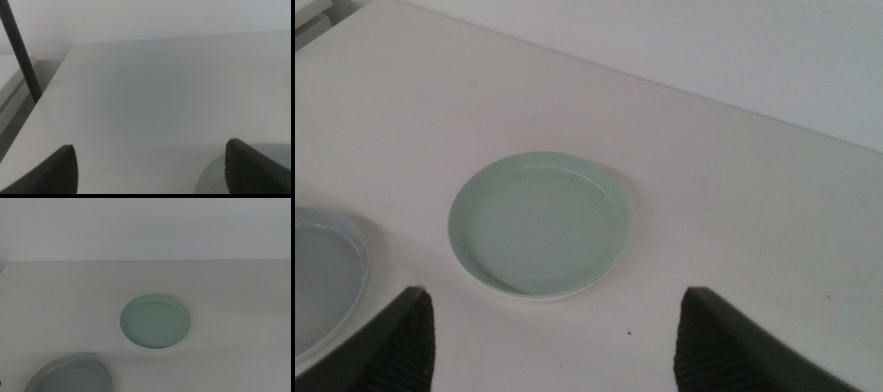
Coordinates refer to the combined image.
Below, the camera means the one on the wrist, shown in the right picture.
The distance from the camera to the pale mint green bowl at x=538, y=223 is 55 centimetres.
